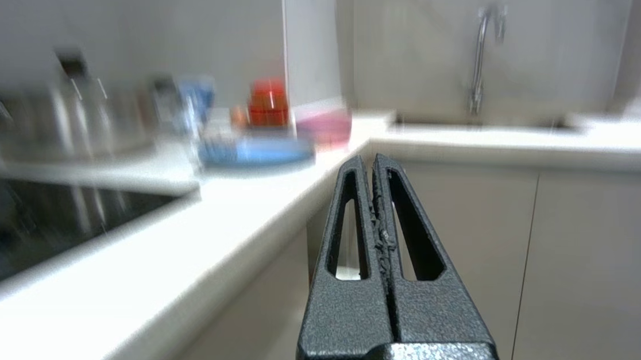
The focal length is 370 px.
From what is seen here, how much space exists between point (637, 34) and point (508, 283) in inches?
35.88

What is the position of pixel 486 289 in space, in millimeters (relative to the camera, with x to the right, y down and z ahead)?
(394, 260, 867)

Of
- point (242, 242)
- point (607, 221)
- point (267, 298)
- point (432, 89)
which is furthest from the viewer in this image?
point (432, 89)

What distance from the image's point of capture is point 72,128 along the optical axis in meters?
0.615

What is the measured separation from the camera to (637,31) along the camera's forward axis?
1103 mm

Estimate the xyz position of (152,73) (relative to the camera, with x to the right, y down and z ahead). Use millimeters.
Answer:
(-436, -277, 980)

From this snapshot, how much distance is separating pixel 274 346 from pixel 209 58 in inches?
27.38

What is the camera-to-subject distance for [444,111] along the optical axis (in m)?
1.461

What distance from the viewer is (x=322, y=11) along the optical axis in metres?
1.073

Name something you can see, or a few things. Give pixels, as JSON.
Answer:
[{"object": "plate", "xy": [259, 152]}]

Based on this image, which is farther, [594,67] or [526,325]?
[594,67]

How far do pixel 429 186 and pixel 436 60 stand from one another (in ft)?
2.536

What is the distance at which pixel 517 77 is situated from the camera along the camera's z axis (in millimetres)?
1329

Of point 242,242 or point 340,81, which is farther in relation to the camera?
point 340,81

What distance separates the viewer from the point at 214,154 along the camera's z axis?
556mm

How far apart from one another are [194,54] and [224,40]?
0.093 m

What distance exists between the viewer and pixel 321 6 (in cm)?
105.8

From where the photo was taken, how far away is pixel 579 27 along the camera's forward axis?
1215 millimetres
